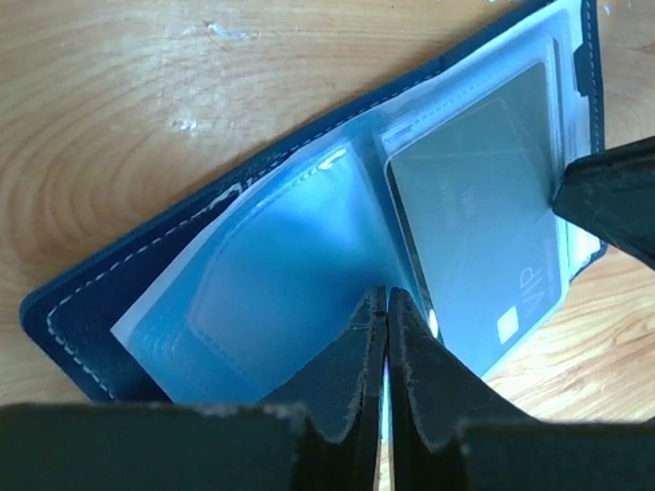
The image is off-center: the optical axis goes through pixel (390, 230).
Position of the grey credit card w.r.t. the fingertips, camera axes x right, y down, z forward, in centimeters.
(2.3, -3.1, 0.1)
